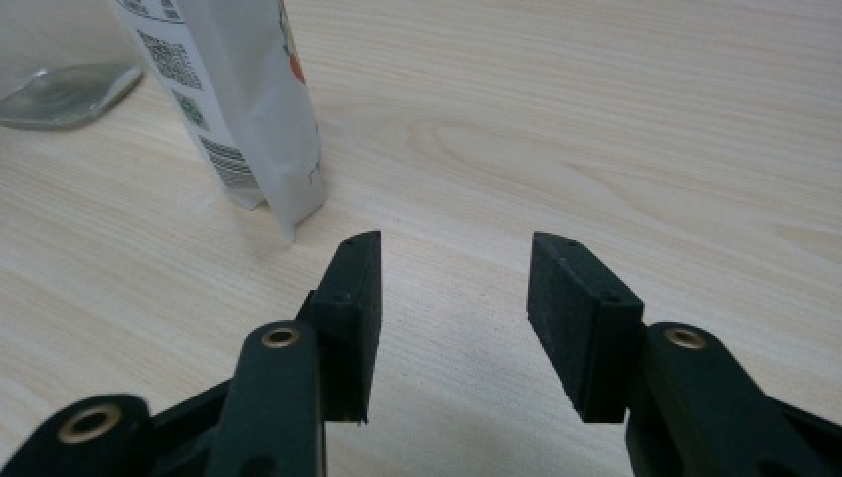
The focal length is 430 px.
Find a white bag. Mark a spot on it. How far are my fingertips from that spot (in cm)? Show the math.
Where the fingertips would meet: at (454, 263), depth ≈ 11.2 cm
White bag: at (217, 44), depth ≈ 11.7 cm
Forward = object depth - fingertip depth = 11.7 - 11.2 = 0.5 cm
Right of the fingertips ≈ -6.4 cm
Down from the fingertips ≈ -5.9 cm
Straight-line distance = √(forward² + right² + down²) = √(0.5² + (-6.4)² + (-5.9)²) = 8.7 cm
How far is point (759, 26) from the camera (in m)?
0.287
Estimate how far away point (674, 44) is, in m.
0.274
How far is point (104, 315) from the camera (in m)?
0.158
